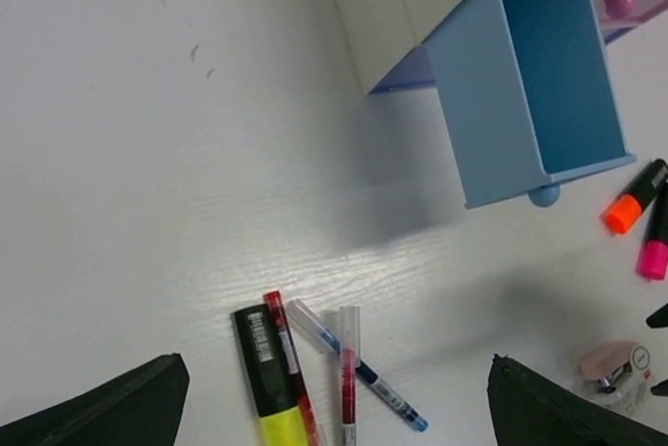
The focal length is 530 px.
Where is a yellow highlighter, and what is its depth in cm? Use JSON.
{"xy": [283, 430], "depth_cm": 35.4}
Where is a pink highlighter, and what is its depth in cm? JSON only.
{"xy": [663, 224], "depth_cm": 52.9}
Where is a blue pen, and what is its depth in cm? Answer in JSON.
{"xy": [306, 321], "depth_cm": 37.5}
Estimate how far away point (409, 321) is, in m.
0.415
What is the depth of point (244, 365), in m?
0.360
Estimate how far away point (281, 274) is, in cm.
37.5
